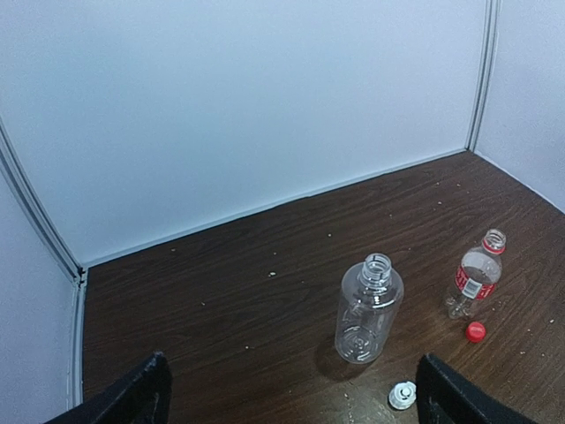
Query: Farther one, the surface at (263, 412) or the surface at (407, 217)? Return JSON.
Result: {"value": "surface at (407, 217)"}
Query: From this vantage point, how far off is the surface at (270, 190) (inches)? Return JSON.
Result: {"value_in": 25.7}
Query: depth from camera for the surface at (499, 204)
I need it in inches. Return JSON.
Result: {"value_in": 23.8}
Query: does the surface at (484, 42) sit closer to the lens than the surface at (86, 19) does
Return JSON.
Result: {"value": false}
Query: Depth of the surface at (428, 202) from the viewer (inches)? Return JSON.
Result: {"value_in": 24.5}
